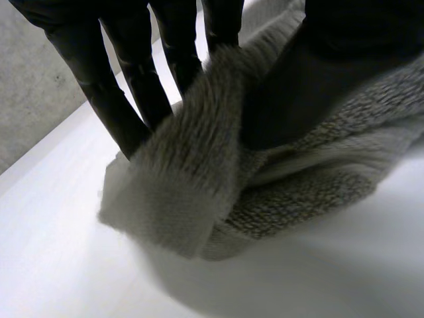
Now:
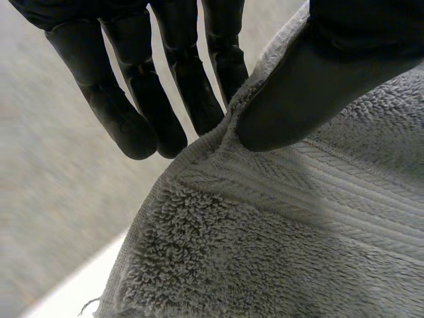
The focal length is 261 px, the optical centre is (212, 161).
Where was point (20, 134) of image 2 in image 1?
out of view
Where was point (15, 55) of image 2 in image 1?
out of view
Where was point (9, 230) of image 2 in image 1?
out of view
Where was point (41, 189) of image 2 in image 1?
out of view
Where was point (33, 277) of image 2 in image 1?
out of view
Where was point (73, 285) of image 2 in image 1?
out of view
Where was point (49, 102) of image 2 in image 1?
out of view
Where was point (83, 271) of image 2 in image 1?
out of view
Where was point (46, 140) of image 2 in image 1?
out of view
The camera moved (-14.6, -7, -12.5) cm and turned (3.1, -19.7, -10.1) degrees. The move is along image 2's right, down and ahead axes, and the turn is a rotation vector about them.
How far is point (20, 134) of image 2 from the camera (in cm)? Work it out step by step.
Same point in image 1: out of view, so can't triangulate
Estimated depth ~ 57.0 cm
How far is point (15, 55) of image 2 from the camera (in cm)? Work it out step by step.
Same point in image 1: out of view, so can't triangulate
Estimated depth ~ 55.1 cm
